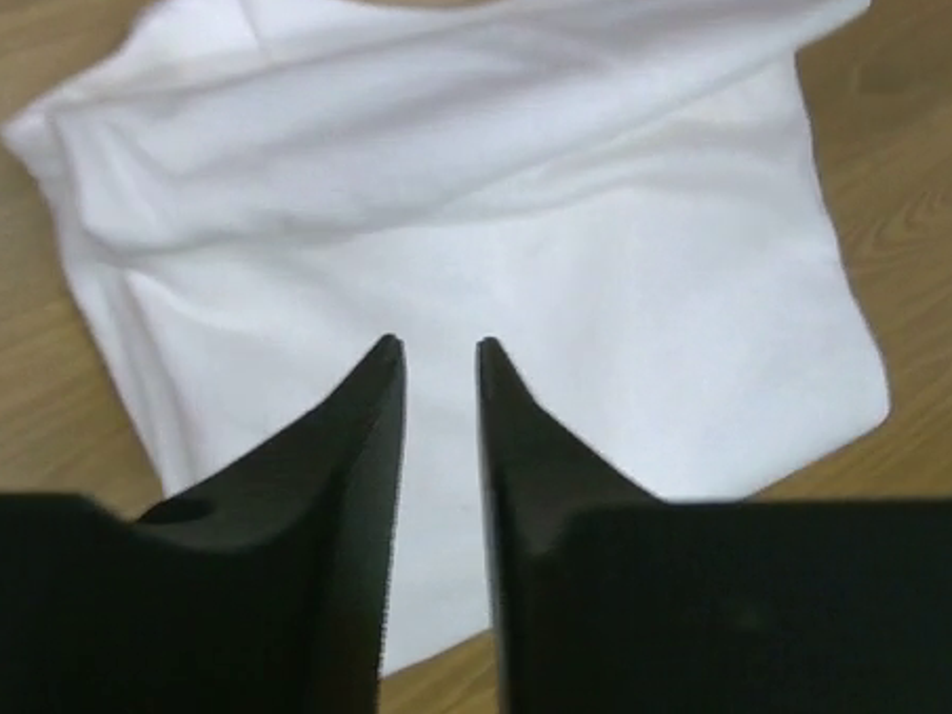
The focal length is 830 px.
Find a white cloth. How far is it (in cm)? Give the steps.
Position in the image: (641, 306)
Edge pixels: (126, 405), (793, 72)
Apparent size = sqrt((793 - 126)^2 + (405 - 72)^2) = 746 px
Actual size: about 24.6 cm
Depth = focal length * actual size / apparent size = 830 * 24.6 / 746 = 27.4 cm
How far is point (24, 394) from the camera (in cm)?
23.6
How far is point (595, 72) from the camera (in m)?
0.23
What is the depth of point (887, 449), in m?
0.38
